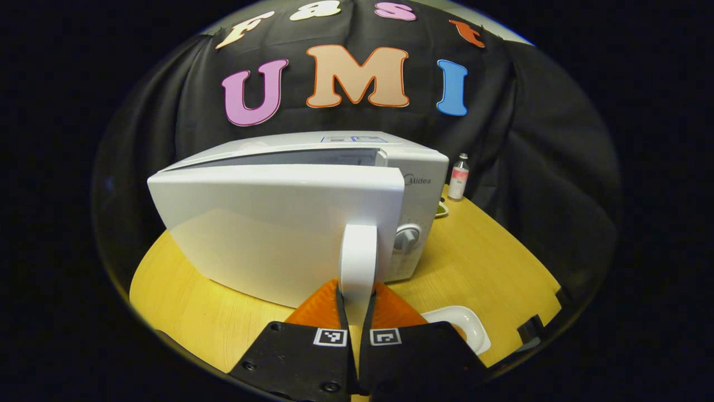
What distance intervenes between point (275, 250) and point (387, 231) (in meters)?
0.099

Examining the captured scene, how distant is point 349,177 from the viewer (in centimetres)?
11.2

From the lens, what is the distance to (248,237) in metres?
0.137

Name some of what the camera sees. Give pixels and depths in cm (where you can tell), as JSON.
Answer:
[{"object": "yellow table", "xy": [491, 256], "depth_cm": 32.0}, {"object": "white dish", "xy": [463, 326]}, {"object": "pink label", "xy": [459, 176], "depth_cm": 52.6}, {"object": "white microwave", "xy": [415, 167], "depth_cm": 16.8}]

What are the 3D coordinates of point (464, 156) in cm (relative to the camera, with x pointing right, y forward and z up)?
(36.0, 49.3, 18.3)

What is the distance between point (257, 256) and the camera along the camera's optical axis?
15.0cm

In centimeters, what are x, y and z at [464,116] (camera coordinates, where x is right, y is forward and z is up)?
(43.9, 53.9, 40.5)

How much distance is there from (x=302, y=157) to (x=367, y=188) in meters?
0.100

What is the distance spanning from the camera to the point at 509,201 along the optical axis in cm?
69.8

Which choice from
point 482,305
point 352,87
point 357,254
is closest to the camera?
point 357,254

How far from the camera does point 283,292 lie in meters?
0.185

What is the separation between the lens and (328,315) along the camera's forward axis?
0.084 meters

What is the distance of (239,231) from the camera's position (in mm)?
134

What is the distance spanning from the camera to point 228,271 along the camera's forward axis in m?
0.175

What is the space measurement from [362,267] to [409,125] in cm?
61.4

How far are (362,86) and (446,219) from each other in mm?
555

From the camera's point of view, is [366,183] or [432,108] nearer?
[366,183]

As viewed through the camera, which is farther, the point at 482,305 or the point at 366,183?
the point at 482,305
